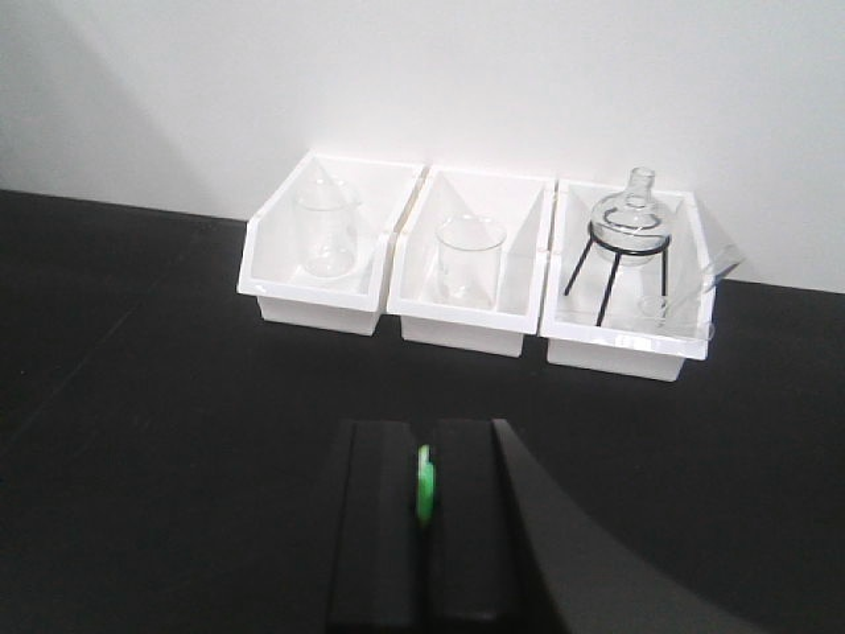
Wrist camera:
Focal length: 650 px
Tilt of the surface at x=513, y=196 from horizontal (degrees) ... 80
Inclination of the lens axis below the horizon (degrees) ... 38
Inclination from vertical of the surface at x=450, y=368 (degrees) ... 90
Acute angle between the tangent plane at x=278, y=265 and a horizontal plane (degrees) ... 90
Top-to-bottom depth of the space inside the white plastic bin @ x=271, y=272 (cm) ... 11
